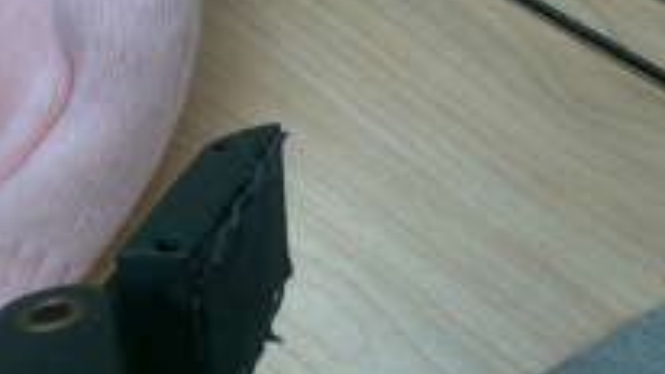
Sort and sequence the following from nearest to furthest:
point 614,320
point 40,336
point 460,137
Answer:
point 40,336
point 614,320
point 460,137

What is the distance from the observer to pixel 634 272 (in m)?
0.167

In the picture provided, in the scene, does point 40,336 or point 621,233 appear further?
point 621,233

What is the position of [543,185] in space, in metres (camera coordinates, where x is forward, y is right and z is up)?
(0.181, 0.056, 0.000)

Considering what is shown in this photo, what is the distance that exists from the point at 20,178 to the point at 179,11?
0.174ft

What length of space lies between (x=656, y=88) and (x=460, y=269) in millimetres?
83

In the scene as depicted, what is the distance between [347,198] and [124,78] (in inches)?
2.40

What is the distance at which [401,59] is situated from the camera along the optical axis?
0.206 meters

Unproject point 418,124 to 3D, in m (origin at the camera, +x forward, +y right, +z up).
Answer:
(0.194, 0.024, 0.018)

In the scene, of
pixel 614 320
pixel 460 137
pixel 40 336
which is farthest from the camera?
pixel 460 137

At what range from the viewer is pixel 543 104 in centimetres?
19.4

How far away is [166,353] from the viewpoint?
0.238ft

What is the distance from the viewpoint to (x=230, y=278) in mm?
79

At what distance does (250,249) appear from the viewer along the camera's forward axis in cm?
8.6

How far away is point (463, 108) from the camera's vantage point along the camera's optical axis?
19.6 centimetres

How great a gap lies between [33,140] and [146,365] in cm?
12.2

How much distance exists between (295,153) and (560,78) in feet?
0.262

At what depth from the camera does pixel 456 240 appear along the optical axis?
0.175 meters

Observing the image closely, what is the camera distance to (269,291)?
0.096 metres

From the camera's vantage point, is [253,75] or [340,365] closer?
[340,365]

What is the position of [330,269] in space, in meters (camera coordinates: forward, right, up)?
(0.174, 0.000, -0.020)

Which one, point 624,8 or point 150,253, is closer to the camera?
point 150,253
